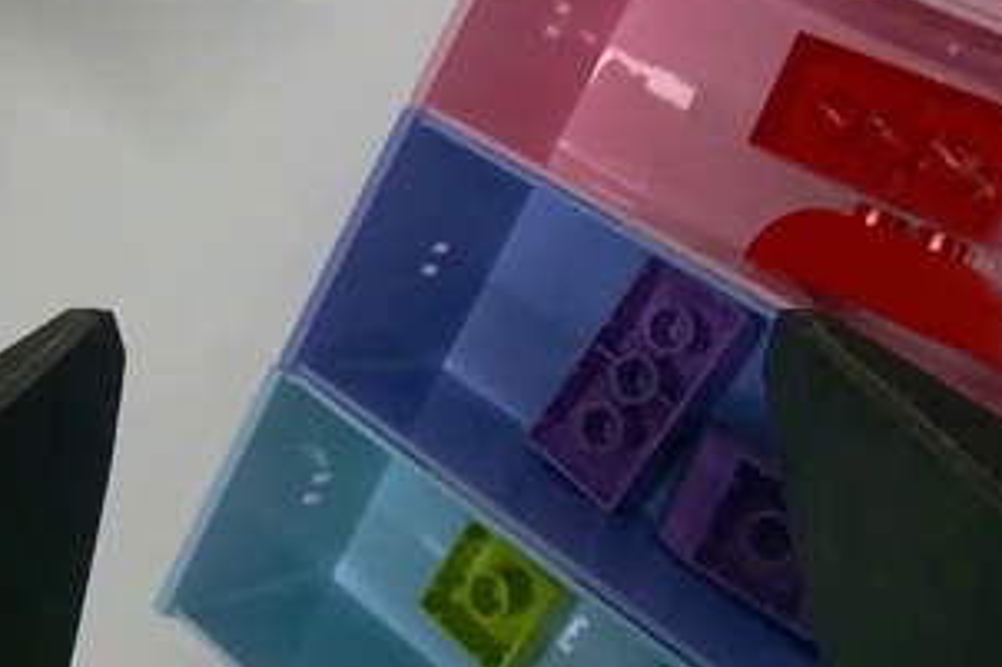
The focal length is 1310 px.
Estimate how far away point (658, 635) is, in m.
0.279
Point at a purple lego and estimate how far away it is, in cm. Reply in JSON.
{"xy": [675, 336], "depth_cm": 34.2}
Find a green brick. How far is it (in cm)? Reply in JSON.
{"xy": [496, 602], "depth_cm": 35.2}
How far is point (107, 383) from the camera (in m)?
0.144
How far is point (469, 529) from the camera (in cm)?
35.5
